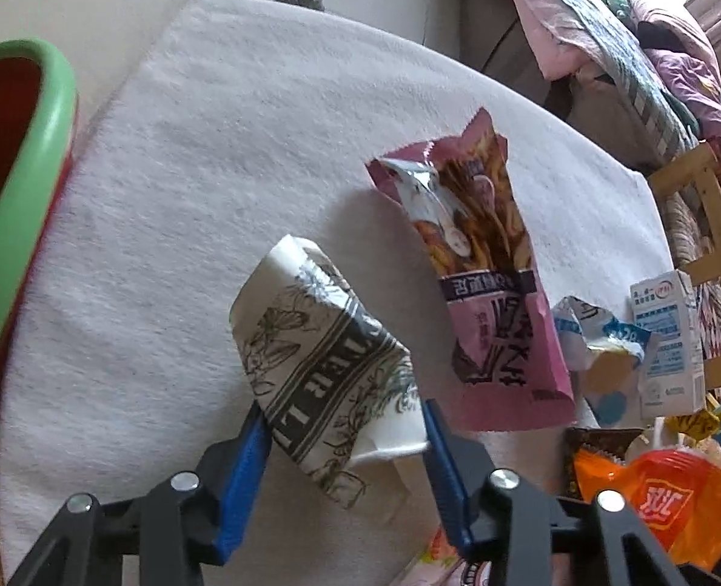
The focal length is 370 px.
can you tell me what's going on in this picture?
a gripper with dark and blue fingers is at a crumpled paper cup with a floral print on a white cloth-covered surface, with a pink snack packet, a small white and blue carton and other wrappers off to the right and part of a green-rimmed container on the left.
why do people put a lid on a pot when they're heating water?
a lid keeps the heat and steam in, so the water boils faster.
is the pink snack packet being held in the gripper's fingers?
no, the pink packet is lying on the white surface beyond the gripper.
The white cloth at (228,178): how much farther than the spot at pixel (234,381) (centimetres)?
From the viewpoint, the white cloth at (228,178) is farther than the spot at pixel (234,381) by approximately 2.6 cm.
